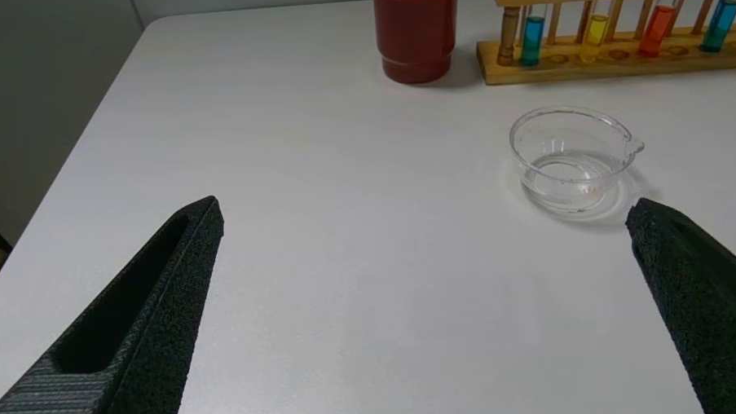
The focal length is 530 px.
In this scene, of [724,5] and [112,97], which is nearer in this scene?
[724,5]

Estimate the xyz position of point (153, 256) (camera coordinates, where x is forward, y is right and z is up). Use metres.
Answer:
(0.099, -0.040, -0.009)

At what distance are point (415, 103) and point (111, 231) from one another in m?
0.279

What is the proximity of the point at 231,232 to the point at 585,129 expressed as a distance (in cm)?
30.0

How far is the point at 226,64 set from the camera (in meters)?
0.568

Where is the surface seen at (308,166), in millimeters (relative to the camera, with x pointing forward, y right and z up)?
(439, -49, 33)

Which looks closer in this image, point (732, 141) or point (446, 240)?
point (446, 240)

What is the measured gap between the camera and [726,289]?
0.089m

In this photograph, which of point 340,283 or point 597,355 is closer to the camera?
point 597,355

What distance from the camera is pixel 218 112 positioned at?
19.91 inches

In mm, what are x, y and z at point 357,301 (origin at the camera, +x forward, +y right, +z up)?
(338, -7, -61)

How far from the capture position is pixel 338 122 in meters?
0.477

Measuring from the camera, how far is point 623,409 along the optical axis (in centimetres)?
27.0

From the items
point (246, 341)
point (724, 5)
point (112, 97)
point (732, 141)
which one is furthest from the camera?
point (112, 97)

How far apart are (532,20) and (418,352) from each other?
1.071ft

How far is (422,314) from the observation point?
0.327 metres

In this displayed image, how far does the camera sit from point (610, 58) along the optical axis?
50.1 cm

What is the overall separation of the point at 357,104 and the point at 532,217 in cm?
20.2

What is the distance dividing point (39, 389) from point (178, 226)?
0.043 metres

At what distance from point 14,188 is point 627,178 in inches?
37.73

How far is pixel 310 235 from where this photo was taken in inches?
15.15

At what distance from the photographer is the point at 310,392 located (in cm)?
29.5

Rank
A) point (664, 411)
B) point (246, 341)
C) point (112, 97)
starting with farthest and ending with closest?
point (112, 97)
point (246, 341)
point (664, 411)
